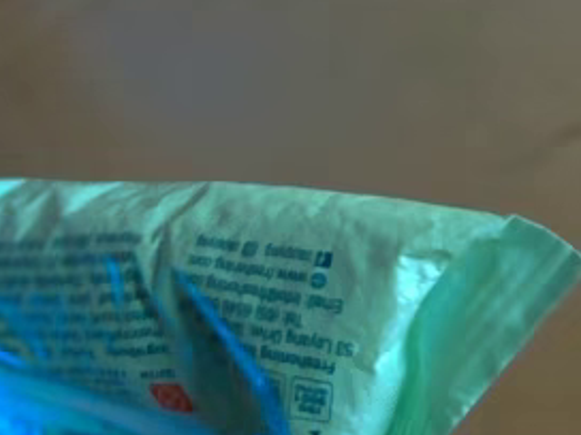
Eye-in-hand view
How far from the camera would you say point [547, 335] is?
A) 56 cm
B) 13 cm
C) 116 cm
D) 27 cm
D)

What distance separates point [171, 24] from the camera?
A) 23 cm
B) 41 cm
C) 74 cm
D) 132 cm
A)

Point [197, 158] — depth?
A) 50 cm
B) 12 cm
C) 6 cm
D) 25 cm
D)

